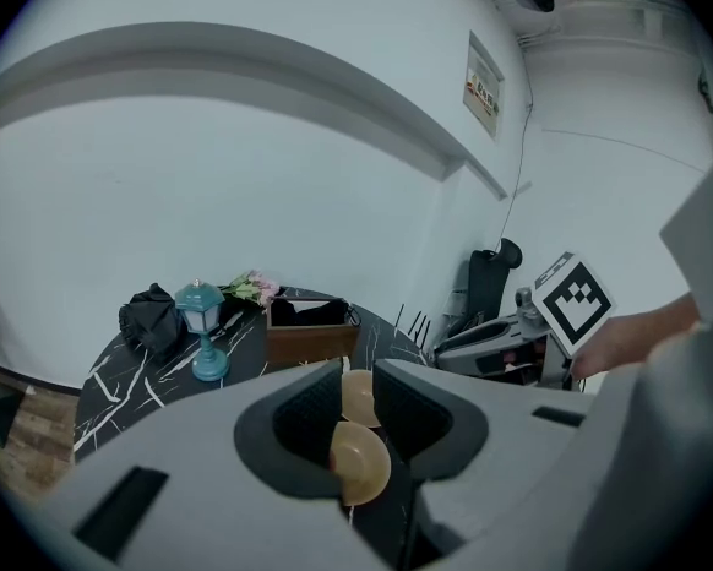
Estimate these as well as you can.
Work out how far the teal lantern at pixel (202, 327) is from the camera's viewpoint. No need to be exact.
about 238 mm
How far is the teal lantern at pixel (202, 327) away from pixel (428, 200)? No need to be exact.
about 1034 mm
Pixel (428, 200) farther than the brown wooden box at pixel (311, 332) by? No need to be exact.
about 517 mm
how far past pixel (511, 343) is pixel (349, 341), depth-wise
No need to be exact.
about 276 mm
